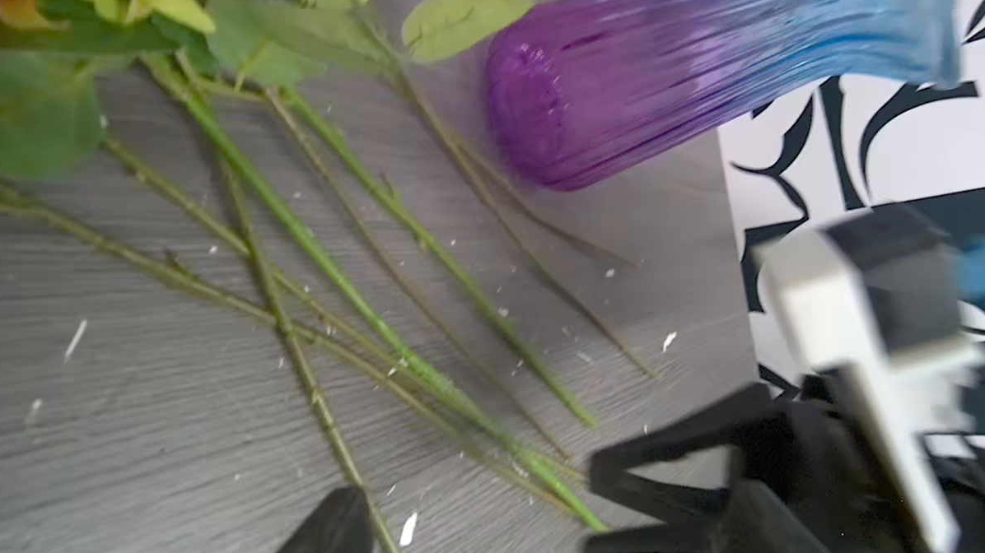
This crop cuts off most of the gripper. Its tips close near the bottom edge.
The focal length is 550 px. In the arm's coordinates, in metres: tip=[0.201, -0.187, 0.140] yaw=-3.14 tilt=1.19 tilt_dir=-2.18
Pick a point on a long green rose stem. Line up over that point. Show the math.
Long green rose stem: at (168, 76)
Spot straight below the gripper: (169, 499)
Gap right in the image ≈ -0.034 m
Gap up in the image ≈ 0.112 m
Image right, in the arm's axes = (cos(yaw), sin(yaw)) = (cos(-3.14), sin(-3.14)) = (-1.000, -0.002)
Image up, in the arm's axes = (-sin(yaw), cos(yaw)) = (0.002, -1.000)
Move = gap right * image right + gap up * image up = -0.034 * (-1.000, -0.002) + 0.112 * (0.002, -1.000) = (0.034, -0.112) m
New position = tip + move = (0.201, -0.187) + (0.034, -0.112) = (0.235, -0.299) m
Length of the move = sqrt(0.034^2 + (-0.112)^2) = 0.117 m
Lined up before moving (within 0.02 m)? 0.117 >= 0.02, so no
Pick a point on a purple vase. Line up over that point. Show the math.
Purple vase: at (629, 67)
Spot straight below the gripper: (169, 499)
Gap right in the image ≈ 0.134 m
Gap up in the image ≈ 0.183 m
Image right, in the arm's axes = (cos(yaw), sin(yaw)) = (cos(-3.14), sin(-3.14)) = (-1.000, -0.002)
Image up, in the arm's axes = (-sin(yaw), cos(yaw)) = (0.002, -1.000)
Move = gap right * image right + gap up * image up = 0.134 * (-1.000, -0.002) + 0.183 * (0.002, -1.000) = (-0.134, -0.183) m
New position = tip + move = (0.201, -0.187) + (-0.134, -0.183) = (0.067, -0.370) m
Length of the move = sqrt((-0.134)^2 + (-0.183)^2) = 0.227 m
Lined up before moving (within 0.02 m)? 0.227 >= 0.02, so no
